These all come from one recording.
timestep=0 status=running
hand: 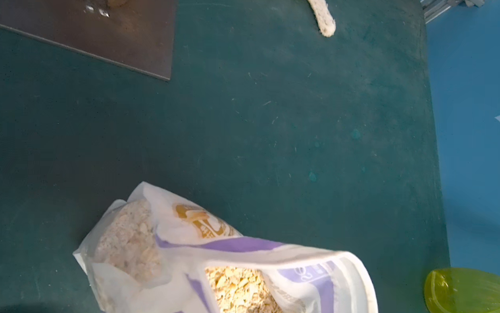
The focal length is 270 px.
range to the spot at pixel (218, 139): 30.7 cm
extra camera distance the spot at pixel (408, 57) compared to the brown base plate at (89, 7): 26.0 cm
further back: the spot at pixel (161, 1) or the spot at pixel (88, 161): The spot at pixel (161, 1)
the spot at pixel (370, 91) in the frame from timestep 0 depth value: 45.6 cm
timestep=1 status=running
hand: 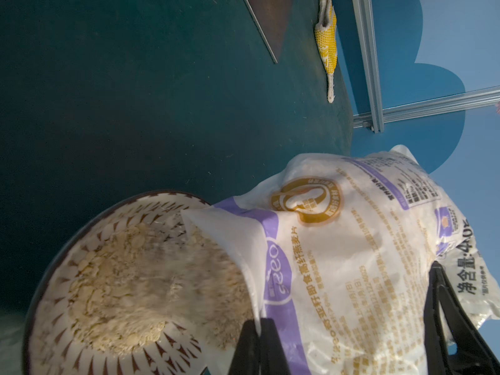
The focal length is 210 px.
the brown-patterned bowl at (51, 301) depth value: 8.2 cm
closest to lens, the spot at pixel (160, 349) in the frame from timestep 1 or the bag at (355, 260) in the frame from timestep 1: The bag at (355, 260) in the frame from timestep 1
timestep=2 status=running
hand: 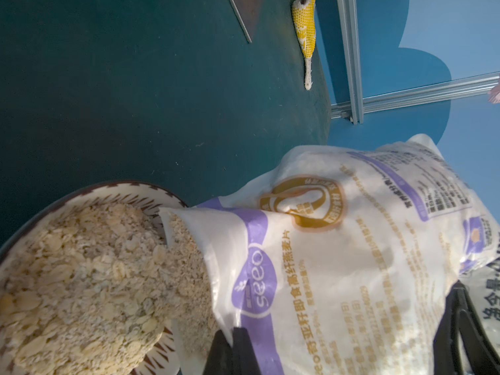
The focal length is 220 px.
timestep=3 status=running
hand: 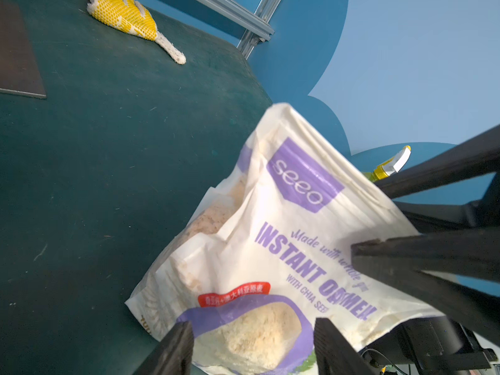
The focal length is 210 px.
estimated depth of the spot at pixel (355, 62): 52.5 cm
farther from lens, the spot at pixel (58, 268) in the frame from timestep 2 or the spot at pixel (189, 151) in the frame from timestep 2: The spot at pixel (189, 151) in the frame from timestep 2
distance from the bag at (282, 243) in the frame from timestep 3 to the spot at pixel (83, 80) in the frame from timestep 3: 31.4 cm
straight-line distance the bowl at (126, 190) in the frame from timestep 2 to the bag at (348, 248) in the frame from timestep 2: 10.4 cm
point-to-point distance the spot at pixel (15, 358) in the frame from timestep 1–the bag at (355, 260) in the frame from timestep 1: 17.5 cm
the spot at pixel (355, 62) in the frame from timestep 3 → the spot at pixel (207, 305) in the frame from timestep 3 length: 60.6 cm
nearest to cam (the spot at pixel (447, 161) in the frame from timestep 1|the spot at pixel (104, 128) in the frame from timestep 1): The spot at pixel (104, 128) in the frame from timestep 1
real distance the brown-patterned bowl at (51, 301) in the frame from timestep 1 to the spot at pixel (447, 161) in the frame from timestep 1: 84.0 cm
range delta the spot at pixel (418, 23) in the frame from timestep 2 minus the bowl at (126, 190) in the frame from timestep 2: 45.5 cm
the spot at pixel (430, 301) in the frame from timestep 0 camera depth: 42.7 cm
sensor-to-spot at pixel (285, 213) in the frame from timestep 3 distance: 10.3 cm
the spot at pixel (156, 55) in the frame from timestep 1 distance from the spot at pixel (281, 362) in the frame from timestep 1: 19.5 cm
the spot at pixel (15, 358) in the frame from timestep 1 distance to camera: 10.7 cm
